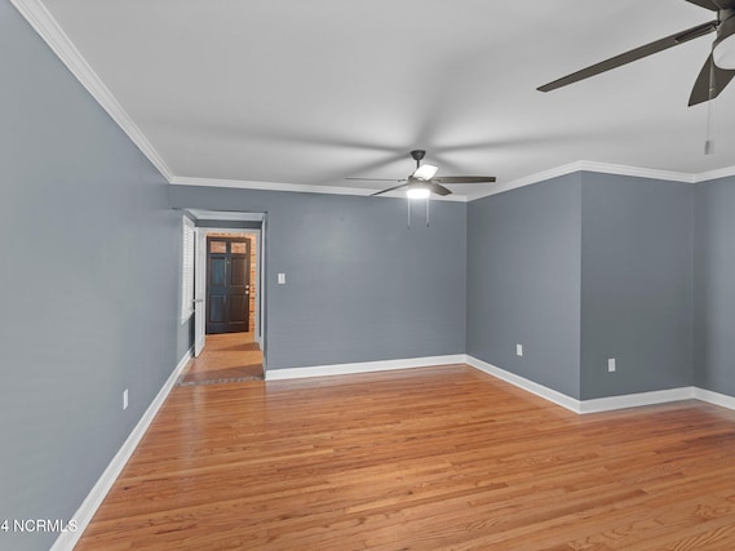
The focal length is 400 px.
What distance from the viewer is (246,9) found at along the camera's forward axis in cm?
159

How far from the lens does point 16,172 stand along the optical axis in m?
1.47

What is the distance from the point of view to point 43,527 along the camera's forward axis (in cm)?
167

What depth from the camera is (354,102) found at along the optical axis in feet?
7.95

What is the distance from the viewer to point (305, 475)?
259 centimetres

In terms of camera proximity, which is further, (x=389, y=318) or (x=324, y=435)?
(x=389, y=318)

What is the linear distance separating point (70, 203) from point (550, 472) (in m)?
3.13

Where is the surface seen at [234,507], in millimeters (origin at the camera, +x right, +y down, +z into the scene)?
(-738, 1292, 2245)

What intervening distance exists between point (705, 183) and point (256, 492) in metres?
4.89

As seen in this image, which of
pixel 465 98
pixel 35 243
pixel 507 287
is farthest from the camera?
pixel 507 287

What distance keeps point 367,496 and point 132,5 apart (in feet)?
8.63

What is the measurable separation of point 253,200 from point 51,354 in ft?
10.3

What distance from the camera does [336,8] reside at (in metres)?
1.57

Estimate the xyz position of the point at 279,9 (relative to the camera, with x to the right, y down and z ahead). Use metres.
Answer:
(-0.34, -1.05, 1.58)

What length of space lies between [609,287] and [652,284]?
566 millimetres

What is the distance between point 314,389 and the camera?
4.39m

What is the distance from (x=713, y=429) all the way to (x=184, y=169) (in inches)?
211

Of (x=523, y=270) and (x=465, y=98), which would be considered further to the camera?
(x=523, y=270)

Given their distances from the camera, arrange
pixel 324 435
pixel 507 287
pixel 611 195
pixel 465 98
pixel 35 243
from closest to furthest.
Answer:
pixel 35 243
pixel 465 98
pixel 324 435
pixel 611 195
pixel 507 287

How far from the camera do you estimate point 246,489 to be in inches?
95.4

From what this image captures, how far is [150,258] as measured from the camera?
345 centimetres

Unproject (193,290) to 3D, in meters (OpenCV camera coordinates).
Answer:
(-2.51, 0.22, 5.84)

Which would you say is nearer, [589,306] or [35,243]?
[35,243]
